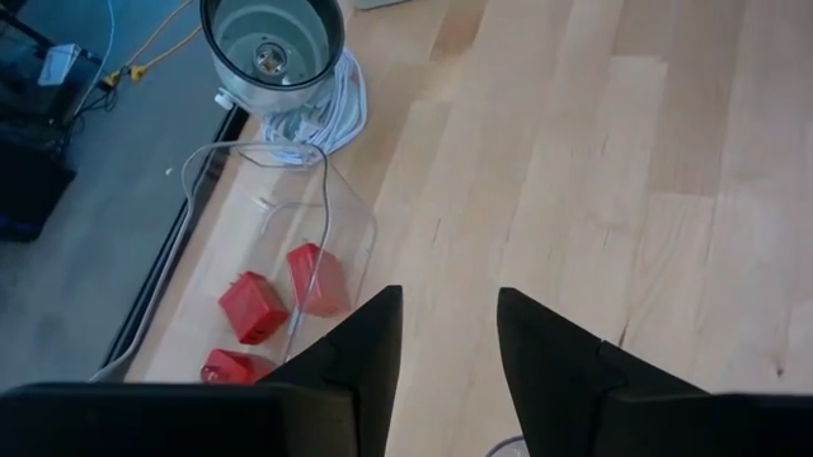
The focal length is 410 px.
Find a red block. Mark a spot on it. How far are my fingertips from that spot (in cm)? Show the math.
Where the fingertips would meet: at (448, 304), depth ≈ 11.0 cm
Red block: at (249, 302), depth ≈ 39.3 cm
Forward = object depth − fingertip depth = 39.3 − 11.0 = 28.3 cm
Right of the fingertips ≈ -16.4 cm
Down from the fingertips ≈ 4.8 cm
Straight-line distance = √(forward² + right² + down²) = √(28.3² + (-16.4)² + 4.8²) = 33.1 cm
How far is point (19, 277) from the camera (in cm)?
217.2
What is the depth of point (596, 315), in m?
0.304
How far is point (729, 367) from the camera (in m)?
0.263
